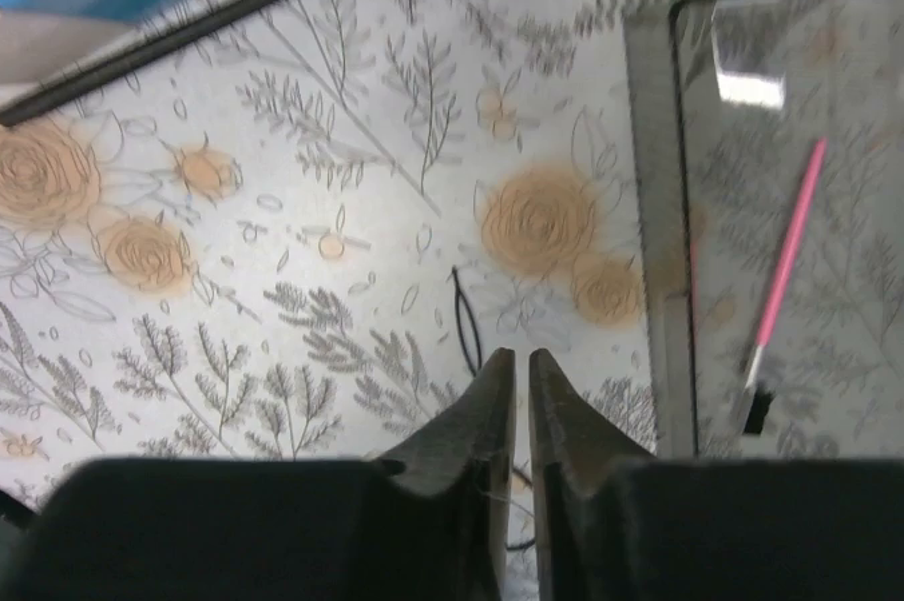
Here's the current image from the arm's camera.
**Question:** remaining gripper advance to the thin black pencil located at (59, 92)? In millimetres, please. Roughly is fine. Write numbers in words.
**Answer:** eighty millimetres

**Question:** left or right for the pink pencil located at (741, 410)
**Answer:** right

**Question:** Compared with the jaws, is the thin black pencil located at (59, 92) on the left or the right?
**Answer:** left

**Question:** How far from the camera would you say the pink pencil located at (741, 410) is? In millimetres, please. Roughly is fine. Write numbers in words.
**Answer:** two hundred sixty-six millimetres

